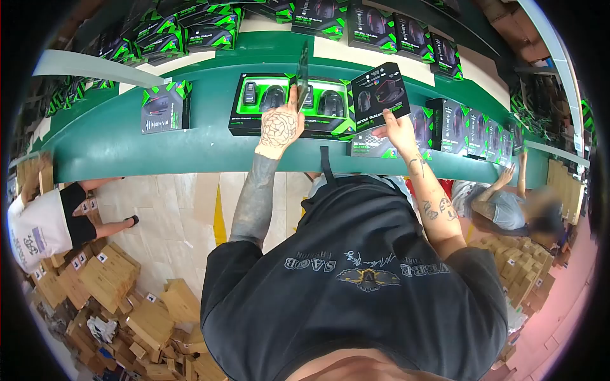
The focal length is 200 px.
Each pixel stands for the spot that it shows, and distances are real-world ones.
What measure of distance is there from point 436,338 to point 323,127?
46.3 centimetres

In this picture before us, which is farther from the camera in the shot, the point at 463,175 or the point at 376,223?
the point at 463,175

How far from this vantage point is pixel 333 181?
533 millimetres

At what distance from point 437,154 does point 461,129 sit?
0.504 feet

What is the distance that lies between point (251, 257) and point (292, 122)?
26.4 centimetres

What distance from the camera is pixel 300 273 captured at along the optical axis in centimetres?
23.9

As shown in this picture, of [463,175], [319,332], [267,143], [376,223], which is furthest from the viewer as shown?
[463,175]

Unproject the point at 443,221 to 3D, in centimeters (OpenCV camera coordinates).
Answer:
(28.3, 5.4, 32.7)

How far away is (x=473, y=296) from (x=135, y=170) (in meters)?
0.926

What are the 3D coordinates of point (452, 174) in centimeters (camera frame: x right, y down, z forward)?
(64.5, -9.5, 67.9)

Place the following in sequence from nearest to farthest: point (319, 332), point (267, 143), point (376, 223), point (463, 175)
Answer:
point (319, 332) → point (376, 223) → point (267, 143) → point (463, 175)

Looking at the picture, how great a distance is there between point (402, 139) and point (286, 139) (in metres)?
0.238

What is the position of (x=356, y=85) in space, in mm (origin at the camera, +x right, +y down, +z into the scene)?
(137, -304, 461)

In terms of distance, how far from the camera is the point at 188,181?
122.6 centimetres

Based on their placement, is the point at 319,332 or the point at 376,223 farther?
the point at 376,223

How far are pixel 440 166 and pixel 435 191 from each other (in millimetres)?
427

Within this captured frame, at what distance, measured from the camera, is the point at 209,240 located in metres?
1.377

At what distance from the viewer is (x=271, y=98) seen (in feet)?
1.507

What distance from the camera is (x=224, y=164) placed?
0.557 meters

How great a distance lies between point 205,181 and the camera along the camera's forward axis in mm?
1244

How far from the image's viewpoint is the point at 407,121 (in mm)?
352

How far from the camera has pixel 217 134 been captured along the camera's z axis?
21.13 inches
